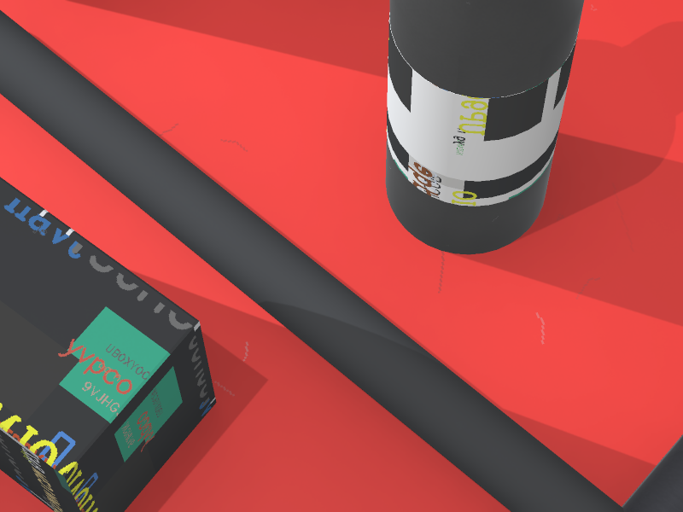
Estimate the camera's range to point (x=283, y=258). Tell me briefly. Point (x=283, y=258) sits 64.6 centimeters from the camera.
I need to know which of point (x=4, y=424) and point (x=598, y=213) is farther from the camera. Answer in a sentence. Of point (x=4, y=424) and point (x=598, y=213), the more distant from the viewpoint is point (x=598, y=213).
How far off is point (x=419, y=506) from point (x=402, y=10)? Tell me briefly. The Euclidean distance from point (x=402, y=10) to point (x=419, y=506) measures 17.9 centimeters.
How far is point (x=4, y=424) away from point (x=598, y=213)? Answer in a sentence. In the real scene, point (x=4, y=424) and point (x=598, y=213) are separated by 23.8 centimeters, point to point.
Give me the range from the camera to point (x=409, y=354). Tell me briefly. Judging by eye, point (x=409, y=354) is 63.1 centimeters from the camera.
